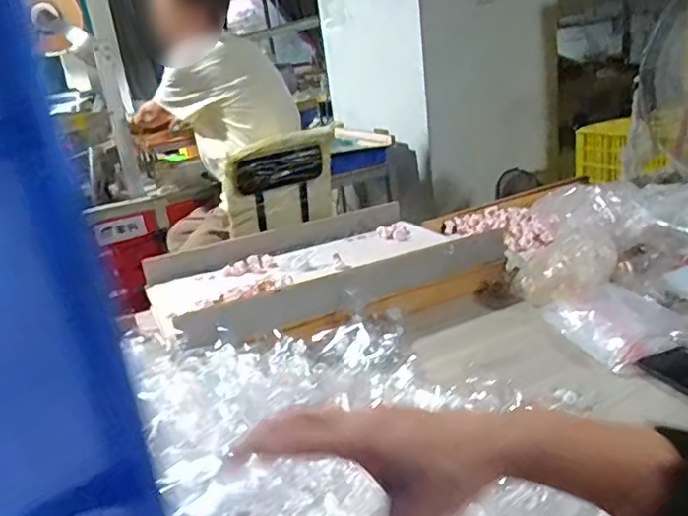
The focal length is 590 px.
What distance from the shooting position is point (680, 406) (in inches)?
25.12

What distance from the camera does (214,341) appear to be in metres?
0.821

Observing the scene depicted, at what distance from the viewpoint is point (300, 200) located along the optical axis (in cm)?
157.0

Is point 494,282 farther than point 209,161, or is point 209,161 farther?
point 209,161

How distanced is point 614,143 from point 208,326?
4.406 feet

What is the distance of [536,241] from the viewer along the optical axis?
1.083m

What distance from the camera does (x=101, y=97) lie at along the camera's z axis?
1.741 metres

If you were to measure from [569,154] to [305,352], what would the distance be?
142.1 cm

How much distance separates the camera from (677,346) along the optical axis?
69.6 cm

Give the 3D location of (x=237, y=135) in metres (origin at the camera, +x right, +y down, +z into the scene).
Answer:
(-0.275, -0.318, 1.538)

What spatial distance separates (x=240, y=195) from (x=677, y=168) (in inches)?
39.14

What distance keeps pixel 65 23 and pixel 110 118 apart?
27.7 cm

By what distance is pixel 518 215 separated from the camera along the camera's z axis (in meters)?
1.157

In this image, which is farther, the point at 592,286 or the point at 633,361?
the point at 592,286

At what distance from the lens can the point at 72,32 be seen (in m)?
1.624

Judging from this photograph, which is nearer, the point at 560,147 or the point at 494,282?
the point at 494,282

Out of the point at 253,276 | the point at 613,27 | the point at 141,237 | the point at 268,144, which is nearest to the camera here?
the point at 253,276

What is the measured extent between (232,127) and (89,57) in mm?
512

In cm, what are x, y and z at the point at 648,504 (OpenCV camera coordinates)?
(14.8, 12.0, 28.5)

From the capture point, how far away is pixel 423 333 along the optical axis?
896 millimetres

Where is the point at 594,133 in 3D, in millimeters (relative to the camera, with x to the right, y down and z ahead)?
(752, -374, 1762)

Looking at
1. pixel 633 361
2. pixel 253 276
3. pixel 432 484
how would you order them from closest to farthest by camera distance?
1. pixel 432 484
2. pixel 633 361
3. pixel 253 276

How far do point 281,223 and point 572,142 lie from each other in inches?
37.59
